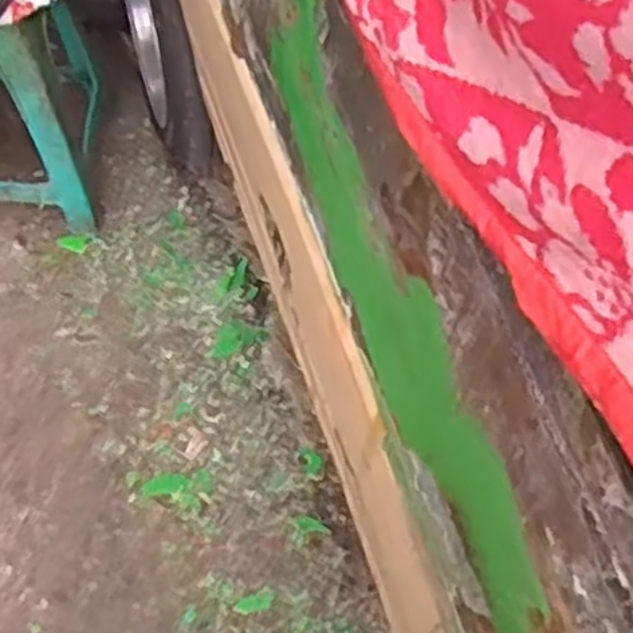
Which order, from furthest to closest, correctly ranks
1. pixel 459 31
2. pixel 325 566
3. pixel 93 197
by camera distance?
pixel 93 197, pixel 325 566, pixel 459 31

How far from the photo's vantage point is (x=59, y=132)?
146.4 centimetres

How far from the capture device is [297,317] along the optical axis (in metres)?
1.06

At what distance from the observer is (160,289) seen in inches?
61.73

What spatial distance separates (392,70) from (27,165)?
1258 millimetres

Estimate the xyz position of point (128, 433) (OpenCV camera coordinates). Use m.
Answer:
(-0.301, 0.187, 1.438)

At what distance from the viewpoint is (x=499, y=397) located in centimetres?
56.1

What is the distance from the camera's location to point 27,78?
4.471 feet

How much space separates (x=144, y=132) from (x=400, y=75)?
1.29m

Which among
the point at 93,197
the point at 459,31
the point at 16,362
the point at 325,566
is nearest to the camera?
the point at 459,31

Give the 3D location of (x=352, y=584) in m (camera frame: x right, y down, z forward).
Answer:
(0.051, 0.393, 1.344)

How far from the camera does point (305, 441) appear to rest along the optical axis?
1457 millimetres

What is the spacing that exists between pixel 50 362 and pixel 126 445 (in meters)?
0.20

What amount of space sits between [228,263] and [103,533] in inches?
20.63

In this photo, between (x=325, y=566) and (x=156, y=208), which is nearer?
(x=325, y=566)

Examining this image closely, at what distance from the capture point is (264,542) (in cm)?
136.9

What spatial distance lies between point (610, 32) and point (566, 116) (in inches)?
2.97

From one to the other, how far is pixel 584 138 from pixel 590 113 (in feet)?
0.06

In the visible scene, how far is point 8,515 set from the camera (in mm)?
1362

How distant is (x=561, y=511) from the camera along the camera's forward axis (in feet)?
1.71

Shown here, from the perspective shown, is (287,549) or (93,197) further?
(93,197)

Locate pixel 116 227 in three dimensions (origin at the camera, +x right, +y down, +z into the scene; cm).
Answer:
(-36.5, -16.2, 163.4)

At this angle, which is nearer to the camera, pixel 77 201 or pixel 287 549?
pixel 287 549
